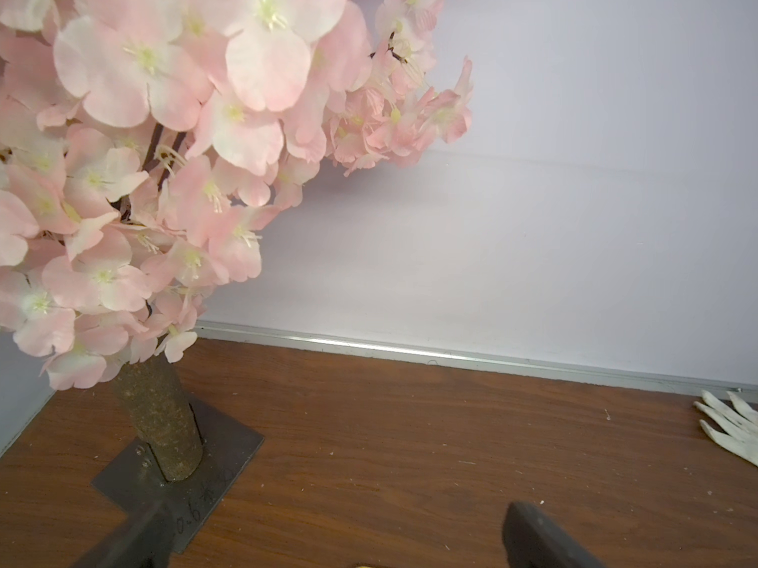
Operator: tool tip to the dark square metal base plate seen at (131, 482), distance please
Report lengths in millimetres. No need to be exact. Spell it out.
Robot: Three hundred eighty-four millimetres
